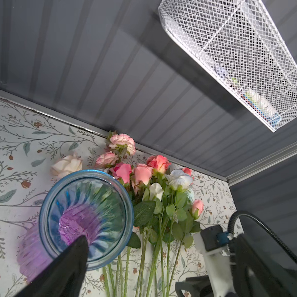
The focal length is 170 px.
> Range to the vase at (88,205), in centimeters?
23.9 centimeters
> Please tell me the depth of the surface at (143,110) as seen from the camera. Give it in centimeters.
52.5 centimeters
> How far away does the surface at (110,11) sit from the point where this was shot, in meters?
0.332 meters
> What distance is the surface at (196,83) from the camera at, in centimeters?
45.3 centimeters
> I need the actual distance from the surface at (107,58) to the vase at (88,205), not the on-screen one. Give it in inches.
12.5 inches
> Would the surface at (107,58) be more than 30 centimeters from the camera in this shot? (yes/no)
yes
